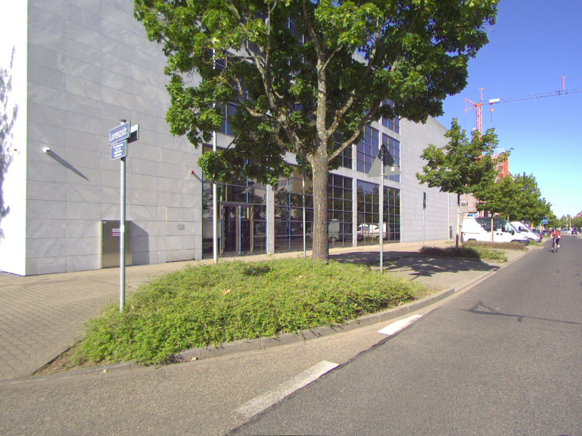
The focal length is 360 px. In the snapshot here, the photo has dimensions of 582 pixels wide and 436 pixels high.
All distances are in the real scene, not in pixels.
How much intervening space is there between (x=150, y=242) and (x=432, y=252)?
47.2ft

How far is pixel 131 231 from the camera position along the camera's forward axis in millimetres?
13922

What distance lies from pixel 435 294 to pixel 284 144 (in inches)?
235

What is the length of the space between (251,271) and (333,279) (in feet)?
5.80

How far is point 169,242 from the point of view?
1529cm

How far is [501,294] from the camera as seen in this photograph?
8.40 metres

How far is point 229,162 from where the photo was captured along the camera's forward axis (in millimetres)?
11717

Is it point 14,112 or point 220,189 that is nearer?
point 14,112

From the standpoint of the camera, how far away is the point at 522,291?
28.7 feet

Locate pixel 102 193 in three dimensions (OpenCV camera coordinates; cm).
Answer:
(-689, -87, 1305)

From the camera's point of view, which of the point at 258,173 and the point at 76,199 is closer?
the point at 258,173

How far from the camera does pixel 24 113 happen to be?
11.2 metres

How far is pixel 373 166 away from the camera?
860cm

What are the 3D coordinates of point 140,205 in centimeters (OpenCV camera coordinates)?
(-600, -47, 1421)

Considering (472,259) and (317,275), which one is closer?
(317,275)

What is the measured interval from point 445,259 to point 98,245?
49.0ft

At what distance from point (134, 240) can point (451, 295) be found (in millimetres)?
11405

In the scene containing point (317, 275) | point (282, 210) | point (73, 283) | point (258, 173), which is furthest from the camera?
point (282, 210)

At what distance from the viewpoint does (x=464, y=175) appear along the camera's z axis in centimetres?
1872

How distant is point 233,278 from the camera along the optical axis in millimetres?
6318

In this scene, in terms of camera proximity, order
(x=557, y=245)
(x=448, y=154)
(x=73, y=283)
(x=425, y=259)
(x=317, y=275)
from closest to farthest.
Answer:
(x=317, y=275) < (x=73, y=283) < (x=425, y=259) < (x=448, y=154) < (x=557, y=245)

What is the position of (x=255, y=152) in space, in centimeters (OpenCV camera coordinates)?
(-113, -199, 1123)

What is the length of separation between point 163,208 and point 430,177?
13.4m
